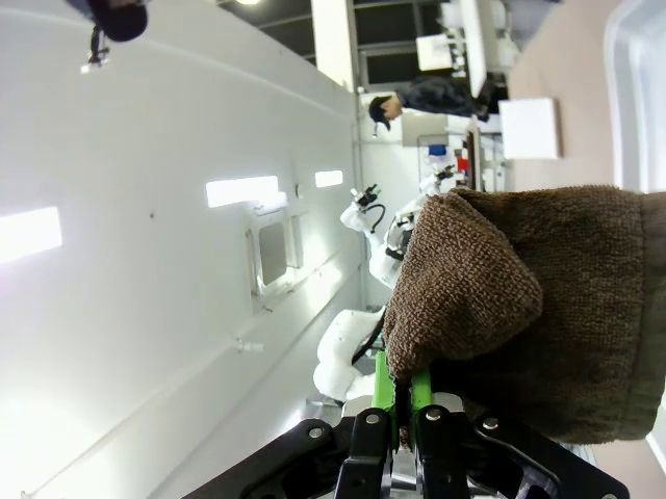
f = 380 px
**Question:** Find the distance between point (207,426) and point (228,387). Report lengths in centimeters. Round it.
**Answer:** 35 cm.

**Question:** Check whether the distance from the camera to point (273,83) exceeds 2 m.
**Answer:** Yes.

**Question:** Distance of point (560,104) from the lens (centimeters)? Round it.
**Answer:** 52 cm.

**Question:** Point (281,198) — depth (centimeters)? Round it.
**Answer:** 348 cm.

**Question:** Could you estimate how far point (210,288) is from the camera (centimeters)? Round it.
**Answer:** 250 cm.

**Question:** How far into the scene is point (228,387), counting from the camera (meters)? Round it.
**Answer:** 2.61 m.

